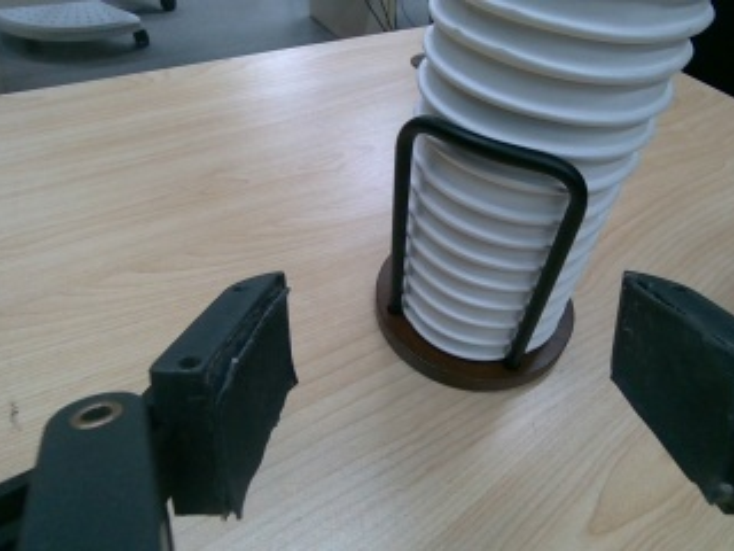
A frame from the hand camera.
Input: How far into the scene is the holder at (478, 354), counting from the camera in centimeters?
Output: It's about 23.3 cm away.
Input: Check which of the surface at (354, 99) and the surface at (381, 255) is farther from the camera.
Output: It would be the surface at (354, 99).
Input: Does the surface at (306, 492) fall at a range of less than 10 cm from the camera? Yes or no?
Output: No.
Input: depth of the surface at (76, 301)
Report lengths in centimeters.
Output: Roughly 27.0 cm from the viewpoint.
Input: is the camera less than 16 cm away from the surface at (508, 290)
Yes or no?
Output: No.
